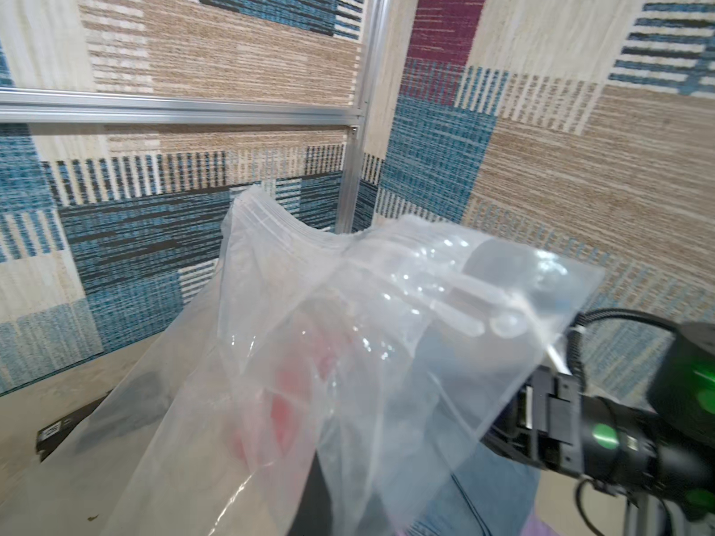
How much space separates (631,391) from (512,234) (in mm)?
285

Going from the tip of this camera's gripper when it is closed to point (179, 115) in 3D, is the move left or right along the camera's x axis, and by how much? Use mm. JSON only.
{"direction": "left", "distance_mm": 248}

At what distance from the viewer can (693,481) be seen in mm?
210

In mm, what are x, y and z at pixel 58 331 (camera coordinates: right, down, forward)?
(-474, 95, 450)

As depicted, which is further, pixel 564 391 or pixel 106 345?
pixel 106 345

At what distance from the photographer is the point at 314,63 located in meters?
0.569

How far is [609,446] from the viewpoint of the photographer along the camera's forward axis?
0.746ft

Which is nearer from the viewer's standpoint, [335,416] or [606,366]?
[335,416]

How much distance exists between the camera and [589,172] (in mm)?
456

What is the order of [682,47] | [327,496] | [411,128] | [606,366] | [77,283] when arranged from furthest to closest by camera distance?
[411,128] > [606,366] > [77,283] > [682,47] > [327,496]

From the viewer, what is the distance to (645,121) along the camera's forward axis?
0.408 m

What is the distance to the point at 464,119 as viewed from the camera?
0.564 meters

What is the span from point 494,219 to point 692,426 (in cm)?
40.3

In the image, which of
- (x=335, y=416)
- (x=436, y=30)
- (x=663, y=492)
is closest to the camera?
(x=335, y=416)

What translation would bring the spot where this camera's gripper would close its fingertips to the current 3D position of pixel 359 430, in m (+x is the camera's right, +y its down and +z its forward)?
(0.006, 0.019, 0.039)

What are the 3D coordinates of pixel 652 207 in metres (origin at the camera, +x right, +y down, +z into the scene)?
(0.392, -0.076, 0.422)

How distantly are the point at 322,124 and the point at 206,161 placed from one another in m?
0.243

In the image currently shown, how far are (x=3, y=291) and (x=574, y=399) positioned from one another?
0.667 m

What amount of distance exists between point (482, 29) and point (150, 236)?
650 mm

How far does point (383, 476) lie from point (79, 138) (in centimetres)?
50.5

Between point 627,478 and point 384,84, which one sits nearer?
point 627,478

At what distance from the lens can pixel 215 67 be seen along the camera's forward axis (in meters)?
0.443

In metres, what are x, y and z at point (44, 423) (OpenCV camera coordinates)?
(-0.440, 0.205, 0.400)

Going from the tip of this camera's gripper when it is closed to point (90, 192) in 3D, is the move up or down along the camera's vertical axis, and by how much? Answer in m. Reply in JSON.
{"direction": "up", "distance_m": 0.149}

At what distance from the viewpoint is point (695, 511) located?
0.701ft

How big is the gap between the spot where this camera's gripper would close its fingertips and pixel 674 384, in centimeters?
24.5

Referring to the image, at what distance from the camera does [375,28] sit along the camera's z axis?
620mm
